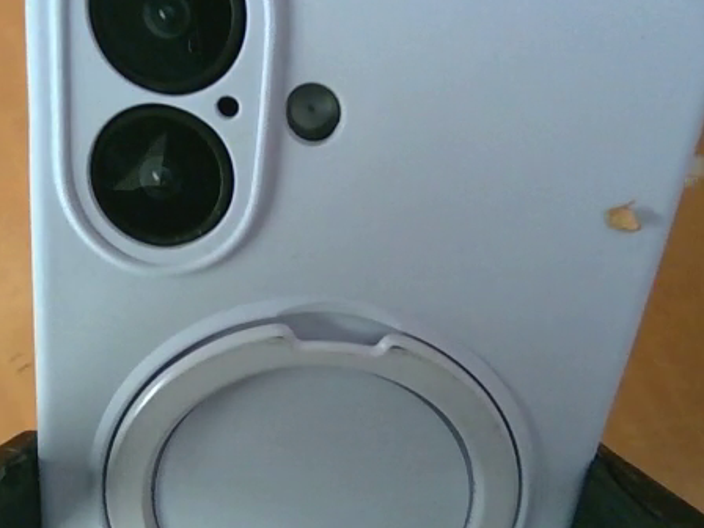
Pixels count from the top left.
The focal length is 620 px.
What depth does the camera see the point at (x=38, y=40) at, in millimetres? Format: JSON
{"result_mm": 62}
What depth does the camera see the point at (x=102, y=484) at, in millimetres? Format: JSON
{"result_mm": 80}
What depth does the camera see the point at (x=597, y=271) at, in millimetres? Format: JSON
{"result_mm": 75}
What depth does the camera see the point at (x=467, y=283) at, in millimetres? Format: JSON
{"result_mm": 74}
What depth does the camera see the point at (x=346, y=159) at, in millimetres? Format: JSON
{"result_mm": 69}
What depth does the camera see the point at (x=11, y=274) at, in millimetres? Format: JSON
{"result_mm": 233}
